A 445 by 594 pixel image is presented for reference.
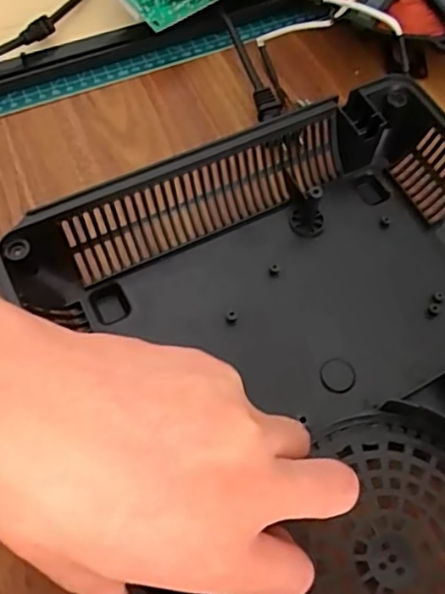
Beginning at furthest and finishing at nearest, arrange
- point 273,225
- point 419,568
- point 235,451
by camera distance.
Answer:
1. point 273,225
2. point 419,568
3. point 235,451

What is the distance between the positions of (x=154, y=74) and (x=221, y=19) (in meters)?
0.070

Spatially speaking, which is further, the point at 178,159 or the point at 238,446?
the point at 178,159

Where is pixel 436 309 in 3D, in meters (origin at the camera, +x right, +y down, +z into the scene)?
(0.123, 0.007, 0.344)

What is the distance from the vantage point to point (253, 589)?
220 mm

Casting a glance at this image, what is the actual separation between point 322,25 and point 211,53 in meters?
0.085

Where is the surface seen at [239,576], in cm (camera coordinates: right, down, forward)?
(0.6, 9.4, 21.1)

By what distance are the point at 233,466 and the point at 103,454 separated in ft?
0.145

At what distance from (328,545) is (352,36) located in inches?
13.43

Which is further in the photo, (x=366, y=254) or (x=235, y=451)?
(x=366, y=254)

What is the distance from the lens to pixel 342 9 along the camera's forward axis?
423 mm

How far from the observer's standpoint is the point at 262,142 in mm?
349

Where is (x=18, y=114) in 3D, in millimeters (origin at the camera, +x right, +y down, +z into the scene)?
(-141, -126, 411)

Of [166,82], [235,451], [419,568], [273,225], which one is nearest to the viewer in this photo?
[235,451]

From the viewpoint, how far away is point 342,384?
32.1cm

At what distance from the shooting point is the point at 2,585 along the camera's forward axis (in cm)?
28.6

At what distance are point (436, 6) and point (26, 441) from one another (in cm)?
42.0

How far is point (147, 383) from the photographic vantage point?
0.669ft

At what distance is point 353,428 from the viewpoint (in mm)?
308

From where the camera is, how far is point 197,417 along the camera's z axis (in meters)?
0.205

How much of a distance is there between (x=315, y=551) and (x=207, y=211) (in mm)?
193

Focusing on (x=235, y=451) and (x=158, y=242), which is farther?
(x=158, y=242)

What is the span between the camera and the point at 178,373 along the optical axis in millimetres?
211
